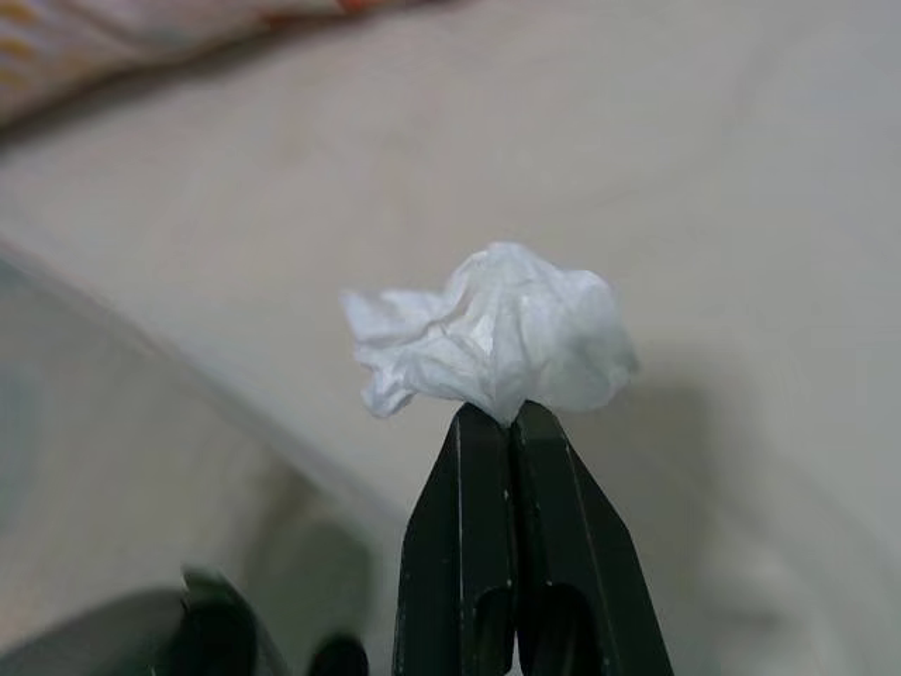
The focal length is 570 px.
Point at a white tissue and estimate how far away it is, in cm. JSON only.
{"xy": [517, 330], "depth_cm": 10.7}
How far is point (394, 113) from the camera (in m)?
0.280
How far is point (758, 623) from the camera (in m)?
0.157
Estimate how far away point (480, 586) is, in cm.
6.4
